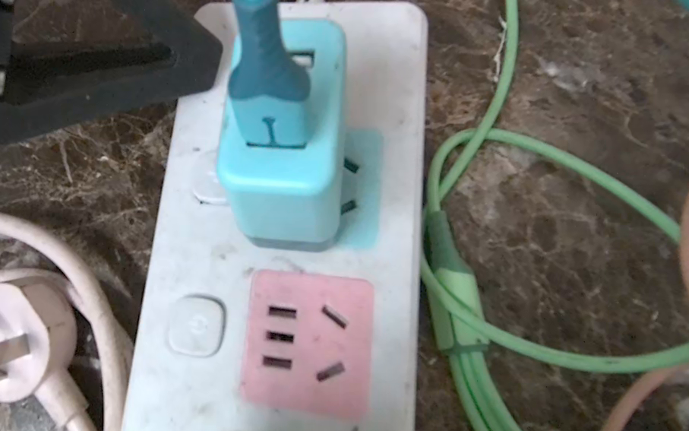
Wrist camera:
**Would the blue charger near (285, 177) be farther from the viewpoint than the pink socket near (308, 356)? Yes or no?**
no

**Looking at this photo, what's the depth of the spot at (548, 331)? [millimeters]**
Depth: 171 millimeters.

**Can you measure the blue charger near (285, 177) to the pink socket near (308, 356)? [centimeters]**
Around 5.5 centimeters.

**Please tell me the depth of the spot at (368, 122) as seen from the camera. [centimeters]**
Estimated at 15.6 centimeters.

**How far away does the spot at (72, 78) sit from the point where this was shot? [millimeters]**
That's 133 millimeters.

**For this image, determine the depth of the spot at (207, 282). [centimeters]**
Approximately 14.3 centimeters.

